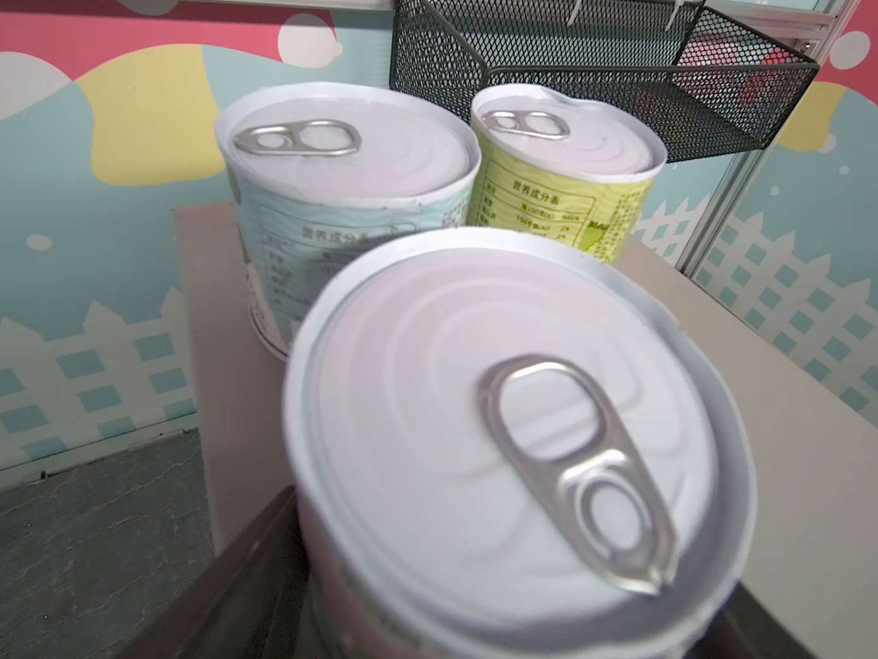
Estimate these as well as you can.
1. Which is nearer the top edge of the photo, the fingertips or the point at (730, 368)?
the point at (730, 368)
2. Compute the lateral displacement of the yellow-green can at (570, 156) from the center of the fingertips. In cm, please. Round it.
4 centimeters to the right
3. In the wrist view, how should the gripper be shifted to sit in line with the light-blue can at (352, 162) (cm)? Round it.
3 centimeters to the left and 6 centimeters up
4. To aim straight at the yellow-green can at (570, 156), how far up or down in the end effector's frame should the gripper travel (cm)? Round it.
5 centimeters up
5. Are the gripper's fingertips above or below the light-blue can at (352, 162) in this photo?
below
